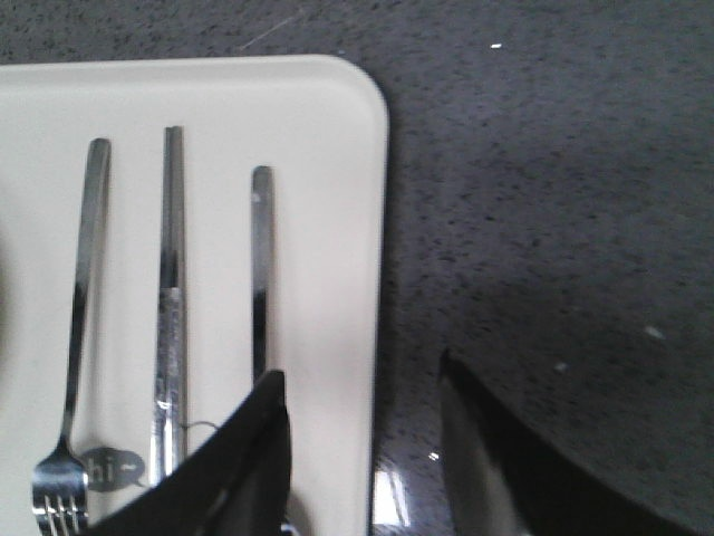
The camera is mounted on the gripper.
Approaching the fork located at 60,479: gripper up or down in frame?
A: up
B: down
B
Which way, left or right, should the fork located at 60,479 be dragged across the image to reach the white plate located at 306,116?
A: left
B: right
B
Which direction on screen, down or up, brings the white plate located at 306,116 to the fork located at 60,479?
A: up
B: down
B
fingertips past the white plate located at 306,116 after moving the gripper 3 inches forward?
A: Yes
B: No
B
